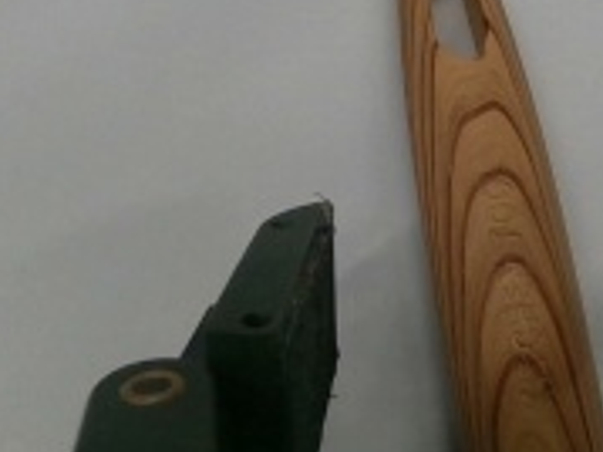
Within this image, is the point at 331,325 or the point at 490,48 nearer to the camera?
the point at 331,325

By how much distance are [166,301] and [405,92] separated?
55 millimetres

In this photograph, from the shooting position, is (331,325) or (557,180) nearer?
(331,325)

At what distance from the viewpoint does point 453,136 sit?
0.395ft

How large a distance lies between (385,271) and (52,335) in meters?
0.058

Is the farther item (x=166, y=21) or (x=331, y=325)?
(x=166, y=21)

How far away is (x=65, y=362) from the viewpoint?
12.9 centimetres

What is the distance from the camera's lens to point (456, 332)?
11.4cm

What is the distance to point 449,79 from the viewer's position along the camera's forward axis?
12.3 cm

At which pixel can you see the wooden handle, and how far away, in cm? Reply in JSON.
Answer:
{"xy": [506, 305], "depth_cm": 11.2}

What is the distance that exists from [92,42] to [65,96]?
0.011 m

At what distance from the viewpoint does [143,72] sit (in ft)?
0.454

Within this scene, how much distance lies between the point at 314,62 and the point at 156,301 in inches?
2.02

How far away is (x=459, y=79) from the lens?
0.403ft

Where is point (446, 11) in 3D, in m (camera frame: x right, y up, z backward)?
(0.027, 0.040, -0.133)

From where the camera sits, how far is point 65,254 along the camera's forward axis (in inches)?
5.23

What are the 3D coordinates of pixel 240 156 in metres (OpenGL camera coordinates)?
(-0.010, 0.012, -0.133)

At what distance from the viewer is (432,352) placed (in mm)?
122
